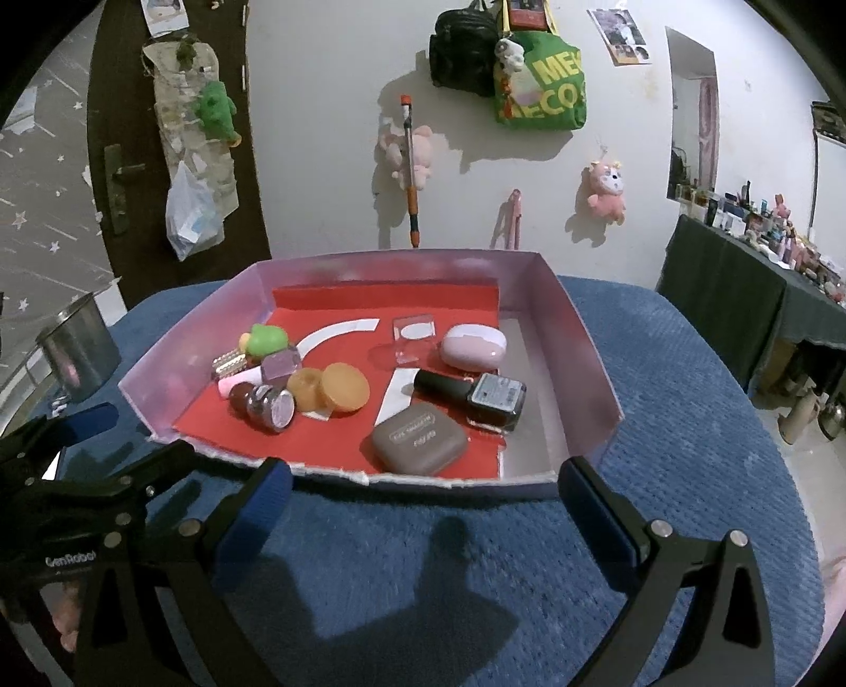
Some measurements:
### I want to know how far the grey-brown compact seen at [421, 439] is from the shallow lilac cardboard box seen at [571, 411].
I get 4 inches.

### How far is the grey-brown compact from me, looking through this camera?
The depth is 7 inches.

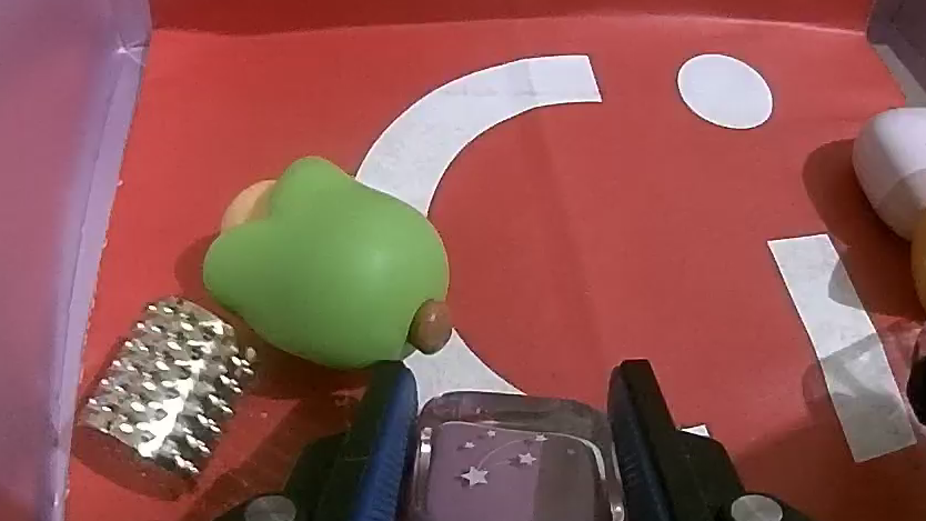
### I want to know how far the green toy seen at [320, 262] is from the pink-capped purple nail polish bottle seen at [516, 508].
I get 2 inches.

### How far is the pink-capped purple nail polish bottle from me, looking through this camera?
The depth is 4 inches.

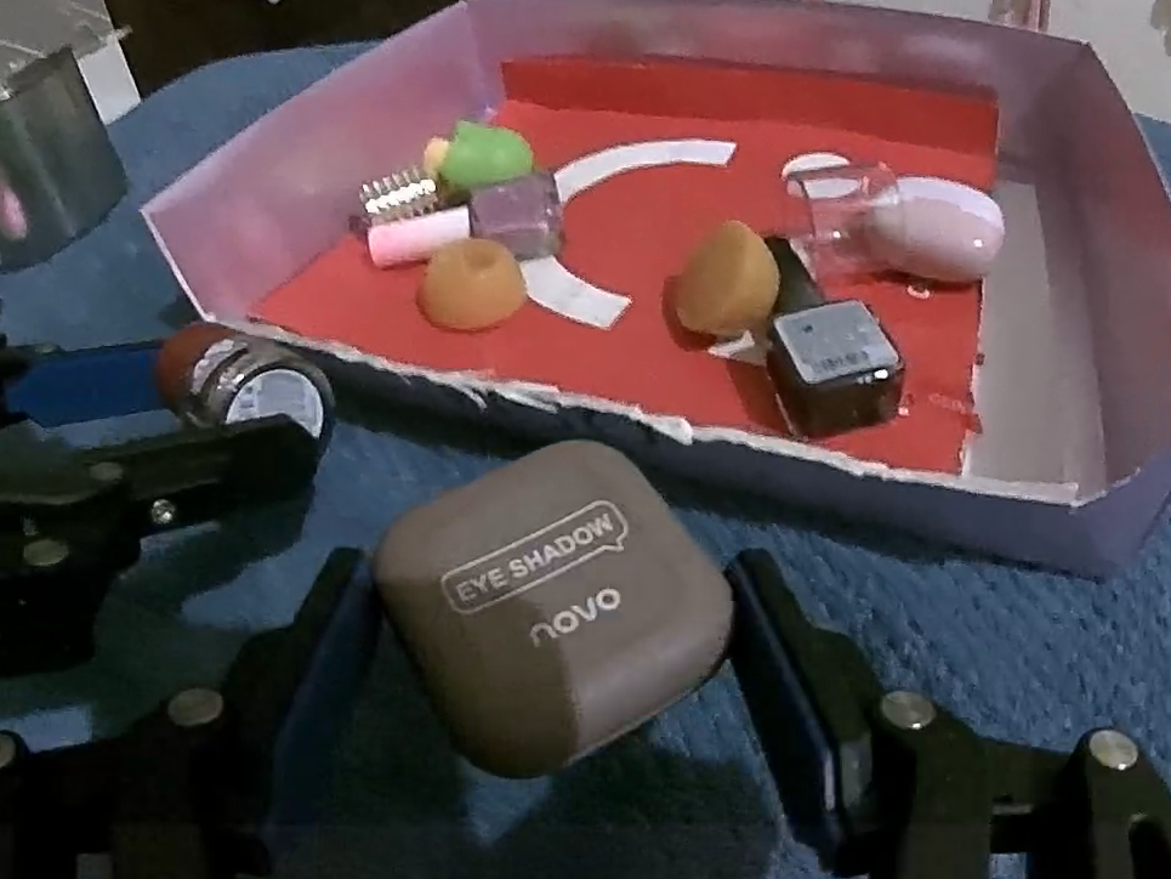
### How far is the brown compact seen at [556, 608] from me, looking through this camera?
The depth is 4 inches.

